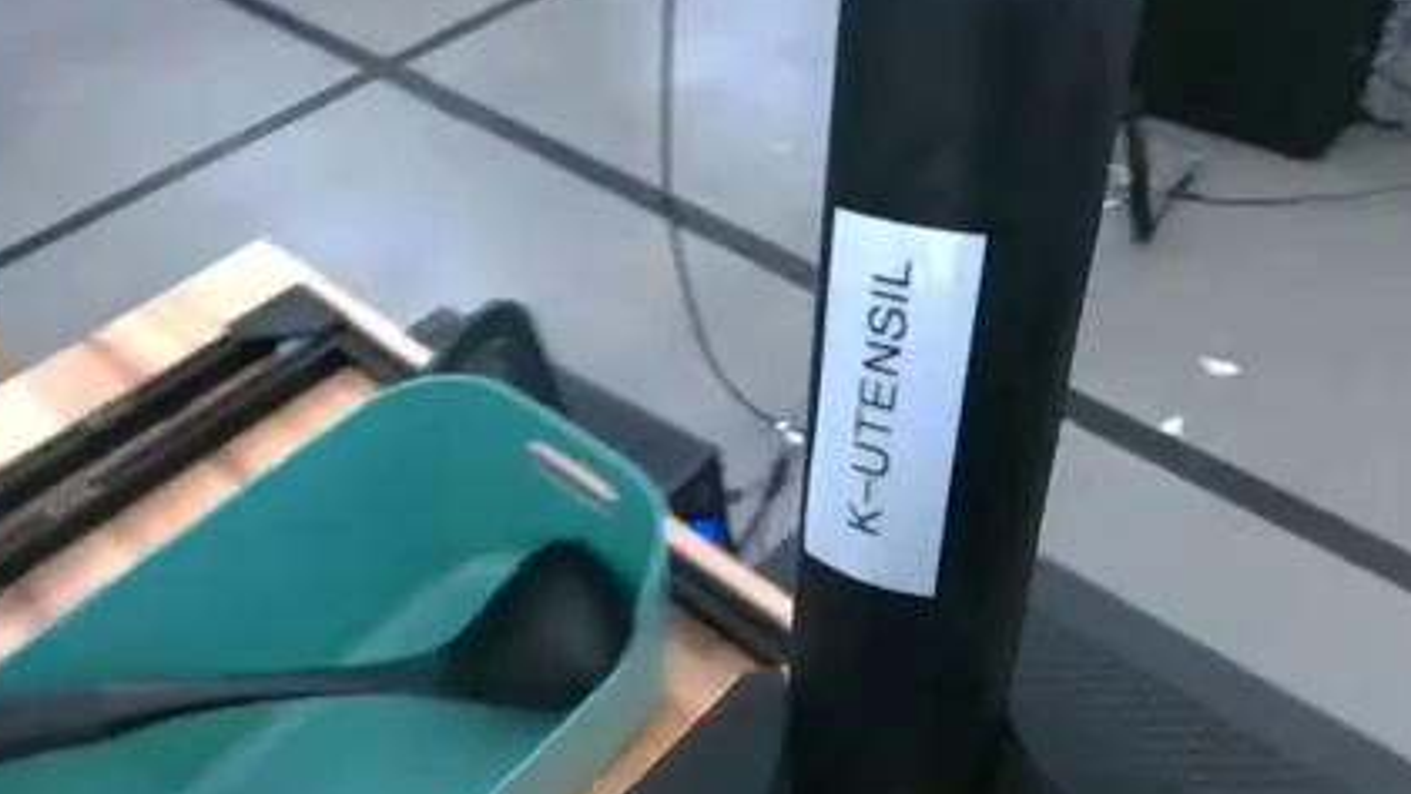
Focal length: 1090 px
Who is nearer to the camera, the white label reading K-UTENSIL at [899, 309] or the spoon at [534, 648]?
white label reading K-UTENSIL
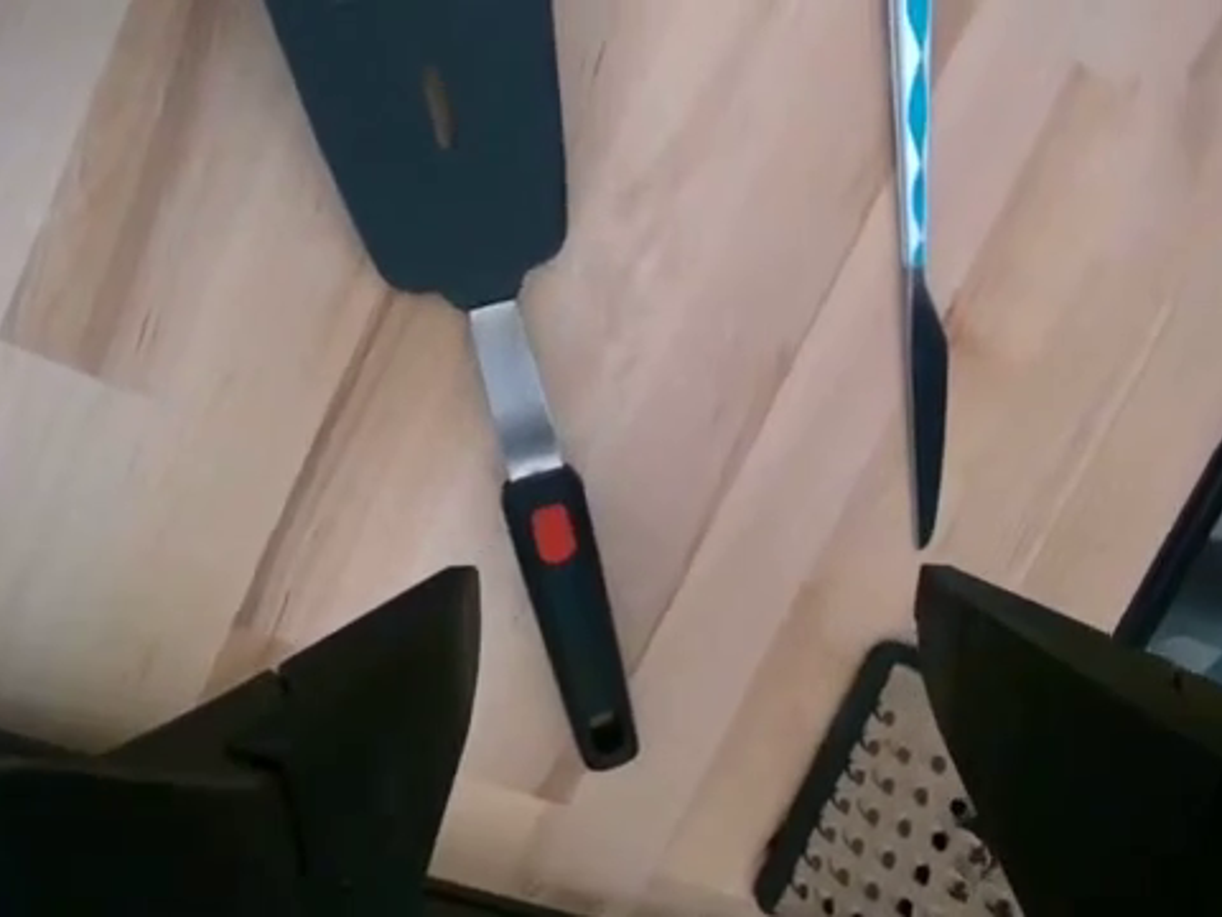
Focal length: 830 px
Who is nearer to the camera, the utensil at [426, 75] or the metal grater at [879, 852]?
utensil
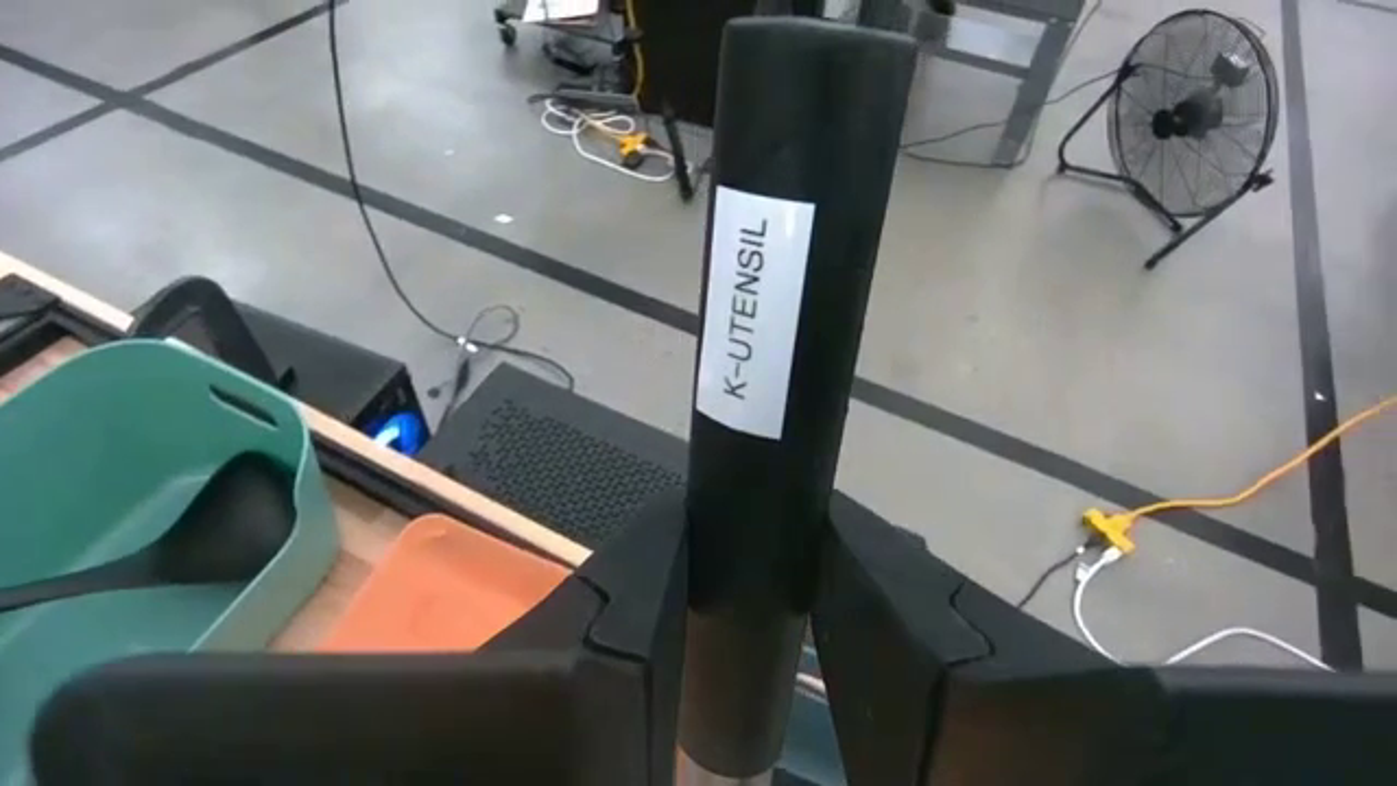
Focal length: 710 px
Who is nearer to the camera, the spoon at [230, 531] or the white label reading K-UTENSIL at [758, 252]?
white label reading K-UTENSIL
